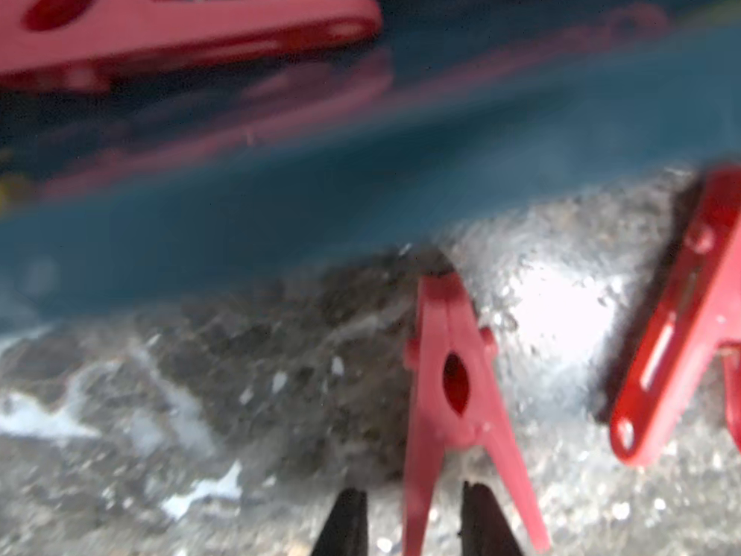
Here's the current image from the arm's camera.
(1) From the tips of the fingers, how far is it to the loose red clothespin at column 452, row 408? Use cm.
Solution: 2.3 cm from the fingertips.
